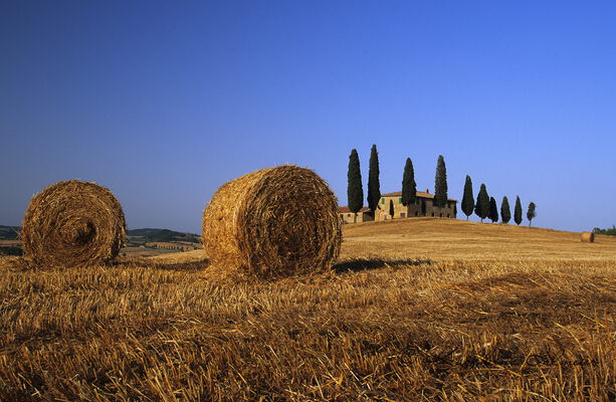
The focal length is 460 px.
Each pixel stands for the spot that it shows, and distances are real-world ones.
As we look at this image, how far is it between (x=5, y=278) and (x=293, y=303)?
5045 mm

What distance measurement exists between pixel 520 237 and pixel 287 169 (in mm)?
26961

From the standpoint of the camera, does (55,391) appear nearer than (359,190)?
Yes

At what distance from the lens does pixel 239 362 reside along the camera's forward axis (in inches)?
112

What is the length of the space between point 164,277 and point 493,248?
16.7 m

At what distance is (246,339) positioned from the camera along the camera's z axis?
3449 millimetres

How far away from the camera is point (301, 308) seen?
509cm

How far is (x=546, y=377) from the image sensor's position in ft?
8.27

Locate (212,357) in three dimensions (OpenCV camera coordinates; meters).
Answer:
(-0.62, 1.01, 2.96)

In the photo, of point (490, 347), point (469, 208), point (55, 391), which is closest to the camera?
point (55, 391)

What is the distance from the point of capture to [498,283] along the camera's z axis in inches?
252

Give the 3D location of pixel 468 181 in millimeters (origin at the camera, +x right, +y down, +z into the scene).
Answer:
(21425, -2611, 61219)

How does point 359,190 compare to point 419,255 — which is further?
point 359,190

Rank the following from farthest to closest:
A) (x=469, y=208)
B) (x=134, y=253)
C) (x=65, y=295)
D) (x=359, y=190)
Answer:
(x=469, y=208) → (x=359, y=190) → (x=134, y=253) → (x=65, y=295)

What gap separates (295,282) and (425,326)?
4644 mm

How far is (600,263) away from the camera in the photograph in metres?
11.8

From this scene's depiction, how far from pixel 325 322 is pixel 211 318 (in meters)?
1.23

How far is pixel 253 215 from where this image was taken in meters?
8.48

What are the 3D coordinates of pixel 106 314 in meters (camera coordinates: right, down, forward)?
(-2.05, 1.15, 4.67)

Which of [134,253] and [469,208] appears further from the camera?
[469,208]

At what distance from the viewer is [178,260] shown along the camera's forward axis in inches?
526

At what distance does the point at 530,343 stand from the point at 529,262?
9.78 meters

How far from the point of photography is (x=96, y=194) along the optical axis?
10641 millimetres
